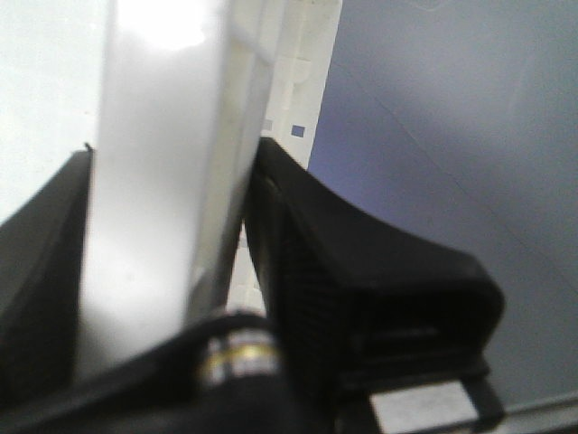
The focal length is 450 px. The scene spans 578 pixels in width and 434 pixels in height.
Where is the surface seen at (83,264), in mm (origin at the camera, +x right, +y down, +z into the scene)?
(-37, 11, 82)

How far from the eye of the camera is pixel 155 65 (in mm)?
70

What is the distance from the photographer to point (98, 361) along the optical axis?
84 millimetres

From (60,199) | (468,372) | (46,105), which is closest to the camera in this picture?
(468,372)

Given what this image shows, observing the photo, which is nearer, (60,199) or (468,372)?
(468,372)

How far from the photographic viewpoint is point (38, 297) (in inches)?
2.71

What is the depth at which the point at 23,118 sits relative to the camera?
272 mm

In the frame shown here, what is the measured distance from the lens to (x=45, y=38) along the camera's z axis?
0.856 feet

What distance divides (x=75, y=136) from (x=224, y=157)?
0.231 metres

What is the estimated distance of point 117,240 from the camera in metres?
0.078

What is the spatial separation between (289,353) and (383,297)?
35 mm

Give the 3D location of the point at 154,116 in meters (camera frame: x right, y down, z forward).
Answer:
(-0.021, -0.014, 0.073)

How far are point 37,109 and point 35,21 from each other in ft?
0.165

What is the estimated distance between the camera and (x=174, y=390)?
60mm

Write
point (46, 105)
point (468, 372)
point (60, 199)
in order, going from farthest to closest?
point (46, 105)
point (60, 199)
point (468, 372)

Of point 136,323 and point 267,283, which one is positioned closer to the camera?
point 136,323

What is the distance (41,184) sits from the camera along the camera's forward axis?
287mm

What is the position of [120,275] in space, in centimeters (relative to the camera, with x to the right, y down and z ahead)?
(-2.9, 1.3, 7.8)

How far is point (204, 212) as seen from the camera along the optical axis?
8.0 cm

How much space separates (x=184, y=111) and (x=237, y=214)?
0.041m

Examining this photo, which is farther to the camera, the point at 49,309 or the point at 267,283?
the point at 267,283

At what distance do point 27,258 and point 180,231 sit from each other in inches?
0.95
